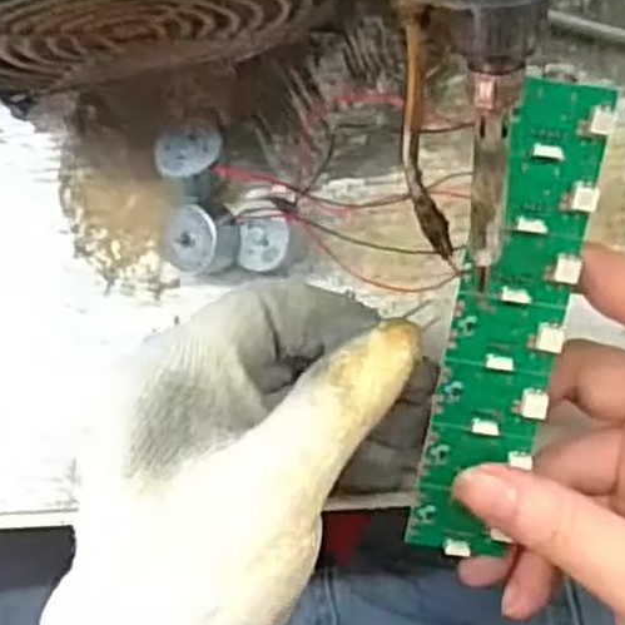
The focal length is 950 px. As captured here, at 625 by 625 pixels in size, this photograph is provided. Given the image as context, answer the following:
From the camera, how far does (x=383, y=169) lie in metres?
0.328

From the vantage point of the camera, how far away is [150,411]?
24.7 cm

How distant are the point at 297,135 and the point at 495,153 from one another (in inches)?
4.54

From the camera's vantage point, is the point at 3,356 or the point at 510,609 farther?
the point at 3,356

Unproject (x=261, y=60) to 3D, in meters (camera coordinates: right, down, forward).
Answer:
(-0.018, -0.088, 0.333)

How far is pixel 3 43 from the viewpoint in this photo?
25.8 centimetres

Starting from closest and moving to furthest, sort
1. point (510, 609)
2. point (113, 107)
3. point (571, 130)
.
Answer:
1. point (571, 130)
2. point (510, 609)
3. point (113, 107)

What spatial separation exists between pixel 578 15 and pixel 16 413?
23.6 centimetres

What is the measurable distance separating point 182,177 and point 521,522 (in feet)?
0.497

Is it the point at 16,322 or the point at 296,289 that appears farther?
the point at 16,322

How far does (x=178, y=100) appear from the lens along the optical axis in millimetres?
331

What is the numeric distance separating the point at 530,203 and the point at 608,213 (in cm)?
7.6

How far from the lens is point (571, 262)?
262 millimetres

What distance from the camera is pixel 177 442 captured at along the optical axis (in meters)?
0.244

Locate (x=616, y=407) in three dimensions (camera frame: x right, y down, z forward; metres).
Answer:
(0.089, 0.028, 0.286)

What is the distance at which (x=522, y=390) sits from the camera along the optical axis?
0.905ft

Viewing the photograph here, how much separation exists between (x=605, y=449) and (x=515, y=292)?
0.063 metres

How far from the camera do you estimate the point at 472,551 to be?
0.287 m

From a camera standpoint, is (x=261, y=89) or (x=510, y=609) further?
(x=261, y=89)

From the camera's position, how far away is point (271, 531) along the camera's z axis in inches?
9.34

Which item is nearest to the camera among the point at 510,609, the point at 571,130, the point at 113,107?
the point at 571,130

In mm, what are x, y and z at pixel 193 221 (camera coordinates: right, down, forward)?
(-40, -30, 314)
